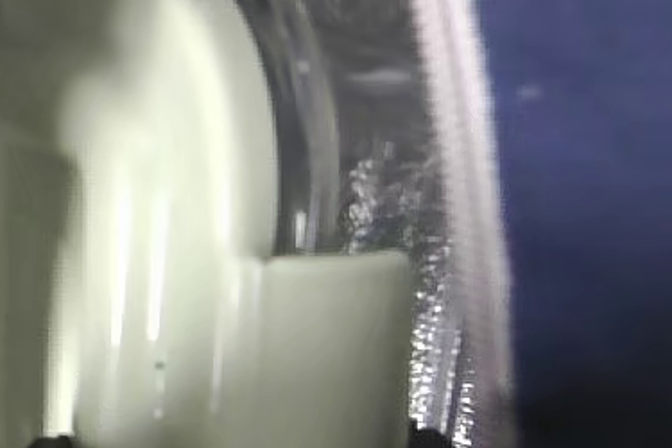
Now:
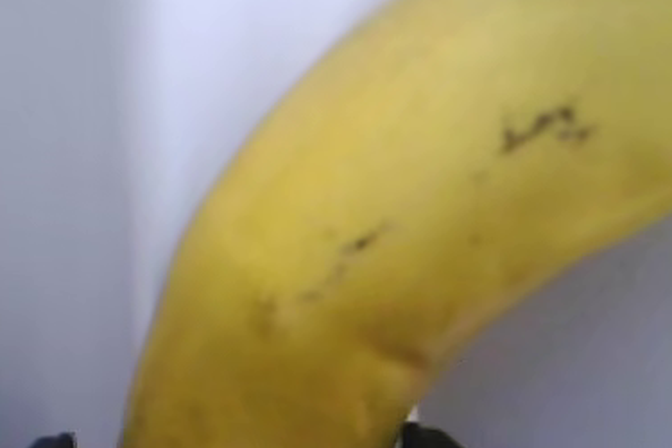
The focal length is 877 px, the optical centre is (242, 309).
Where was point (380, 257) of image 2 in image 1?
out of view
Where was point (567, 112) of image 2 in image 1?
out of view
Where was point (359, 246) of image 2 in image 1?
out of view
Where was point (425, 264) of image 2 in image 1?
out of view
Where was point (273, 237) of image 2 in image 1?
out of view
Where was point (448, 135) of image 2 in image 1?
out of view
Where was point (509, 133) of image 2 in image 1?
out of view
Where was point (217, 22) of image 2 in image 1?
out of view
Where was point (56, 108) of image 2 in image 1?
out of view
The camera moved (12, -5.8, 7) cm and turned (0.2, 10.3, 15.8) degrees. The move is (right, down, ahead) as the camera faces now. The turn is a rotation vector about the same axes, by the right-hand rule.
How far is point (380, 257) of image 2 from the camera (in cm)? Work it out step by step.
In image 1: out of view, so can't triangulate
Depth by eye ≈ 9.3 cm
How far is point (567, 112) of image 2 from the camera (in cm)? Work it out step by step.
In image 1: out of view, so can't triangulate
Depth by eye ≈ 8.6 cm
